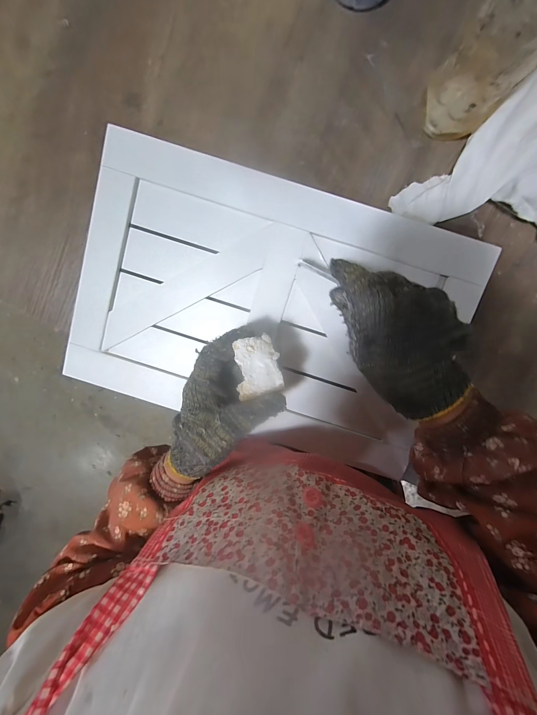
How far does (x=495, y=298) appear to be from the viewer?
0.994 ft

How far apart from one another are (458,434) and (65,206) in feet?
1.46

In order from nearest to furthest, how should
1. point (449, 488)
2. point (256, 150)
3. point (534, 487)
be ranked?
point (534, 487) < point (449, 488) < point (256, 150)

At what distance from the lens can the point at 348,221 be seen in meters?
0.28

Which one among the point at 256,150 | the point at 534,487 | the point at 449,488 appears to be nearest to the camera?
the point at 534,487

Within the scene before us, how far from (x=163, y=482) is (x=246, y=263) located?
9.34 inches

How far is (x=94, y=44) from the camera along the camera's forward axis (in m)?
0.28

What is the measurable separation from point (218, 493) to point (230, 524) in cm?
3.6

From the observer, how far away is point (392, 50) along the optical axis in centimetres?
27.1

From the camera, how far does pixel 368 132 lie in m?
0.28

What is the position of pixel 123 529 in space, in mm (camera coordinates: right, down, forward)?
(-140, 166, 265)

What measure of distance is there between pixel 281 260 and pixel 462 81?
0.20 m

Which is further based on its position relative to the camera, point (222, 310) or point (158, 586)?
point (222, 310)

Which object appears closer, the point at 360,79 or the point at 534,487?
the point at 534,487

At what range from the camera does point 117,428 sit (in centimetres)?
126.8

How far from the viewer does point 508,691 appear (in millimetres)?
139

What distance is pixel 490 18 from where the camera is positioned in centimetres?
18.3

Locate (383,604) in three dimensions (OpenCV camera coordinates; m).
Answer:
(0.068, 0.147, 0.163)

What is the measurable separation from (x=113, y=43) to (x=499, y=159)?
39.8cm

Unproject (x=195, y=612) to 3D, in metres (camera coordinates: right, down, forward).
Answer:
(-0.045, 0.158, 0.170)

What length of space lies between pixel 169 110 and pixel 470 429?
1.351 ft

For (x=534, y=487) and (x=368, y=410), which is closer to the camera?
(x=534, y=487)

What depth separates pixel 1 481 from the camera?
134.1 cm
